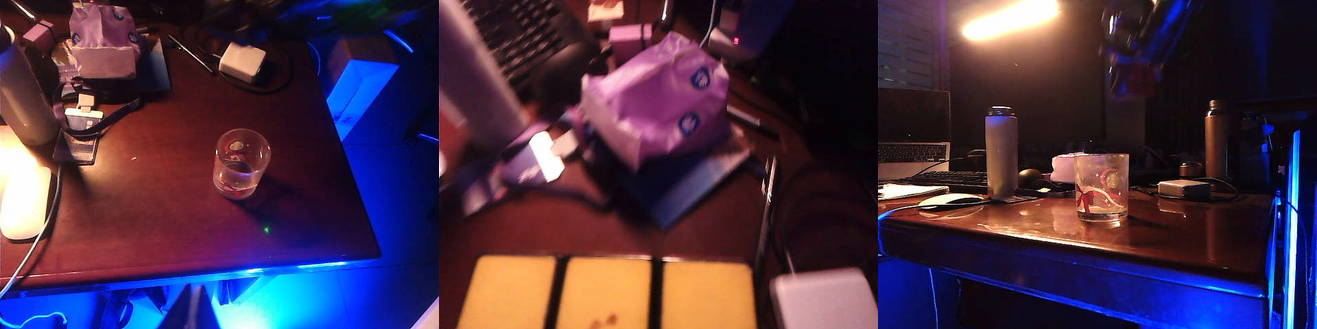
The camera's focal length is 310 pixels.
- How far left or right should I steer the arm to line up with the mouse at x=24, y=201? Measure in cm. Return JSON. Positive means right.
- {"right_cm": -27.9}
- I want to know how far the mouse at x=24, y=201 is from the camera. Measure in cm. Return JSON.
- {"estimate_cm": 44.4}
